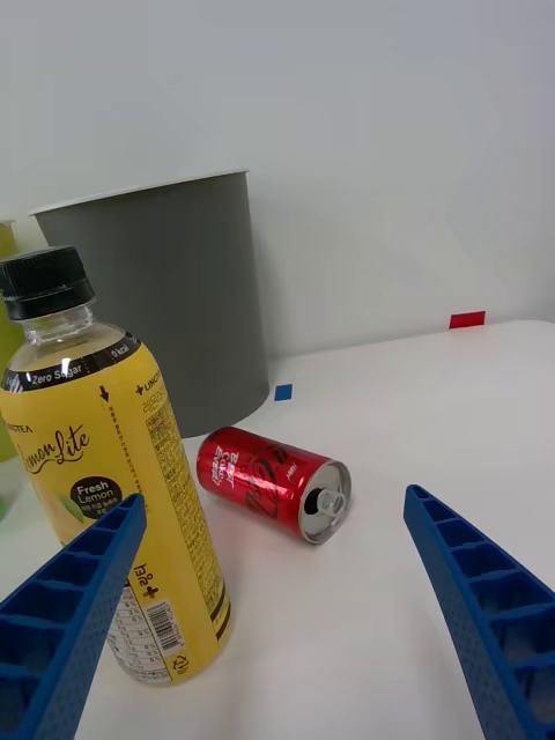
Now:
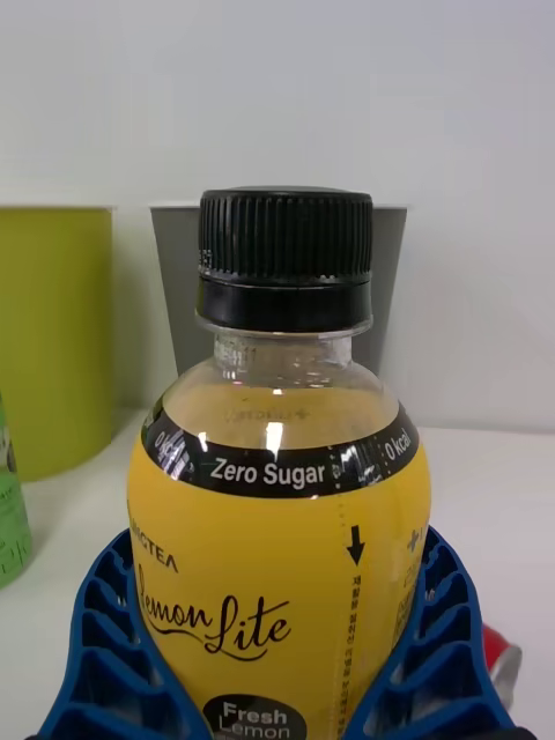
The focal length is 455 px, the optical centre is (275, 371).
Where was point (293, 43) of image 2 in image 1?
[131, 46]
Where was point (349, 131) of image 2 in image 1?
[198, 113]
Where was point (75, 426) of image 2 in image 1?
hidden
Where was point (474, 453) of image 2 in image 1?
[364, 362]
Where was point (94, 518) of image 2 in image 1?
hidden
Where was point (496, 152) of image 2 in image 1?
[323, 107]
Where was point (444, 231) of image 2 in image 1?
[299, 182]
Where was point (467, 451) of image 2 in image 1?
[359, 361]
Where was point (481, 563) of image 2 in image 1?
[354, 434]
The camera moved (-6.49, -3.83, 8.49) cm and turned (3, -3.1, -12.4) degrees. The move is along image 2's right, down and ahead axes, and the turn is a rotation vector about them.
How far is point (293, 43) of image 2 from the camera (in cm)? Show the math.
Match in image 1: (131, 46)
Lens distortion: small
Corrected for the turn = (131, 46) rotated by (-3, 3.1, 12.4) degrees = (229, 65)
Disparity in x = 229 - 293 = -64 px
Pixels from centre = 229 - 275 = -46 px
Depth = (focal length * move right - pixels from centre * move ahead) / disparity = (455 * (-6.49) - (-46) * 8.49) / (-64) = (-2952.95 - (-390.54)) / (-64) = -2562.41 / (-64) = 40.0 cm
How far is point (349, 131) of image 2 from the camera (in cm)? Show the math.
Match in image 1: (198, 113)
Lens distortion: small
Corrected for the turn = (198, 113) rotated by (-3, 3.1, 12.4) degrees = (277, 137)
Disparity in x = 277 - 349 = -72 px
Pixels from centre = 277 - 275 = 2 px
Depth = (focal length * move right - pixels from centre * move ahead) / disparity = (455 * (-6.49) - 2 * 8.49) / (-72) = (-2952.95 - 16.98) / (-72) = -2969.93 / (-72) = 41.2 cm
